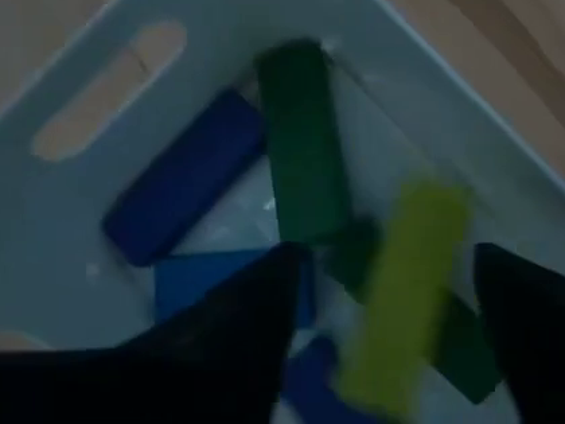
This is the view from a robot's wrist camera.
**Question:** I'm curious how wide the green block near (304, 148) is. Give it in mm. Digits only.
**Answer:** 26

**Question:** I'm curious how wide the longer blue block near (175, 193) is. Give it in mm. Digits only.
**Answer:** 28

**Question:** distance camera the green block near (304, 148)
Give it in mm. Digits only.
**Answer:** 158

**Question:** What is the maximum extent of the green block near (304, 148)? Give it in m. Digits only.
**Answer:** 0.073

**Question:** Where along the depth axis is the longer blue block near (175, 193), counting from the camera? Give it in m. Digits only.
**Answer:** 0.170

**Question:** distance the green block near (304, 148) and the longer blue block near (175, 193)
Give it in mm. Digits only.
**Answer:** 55

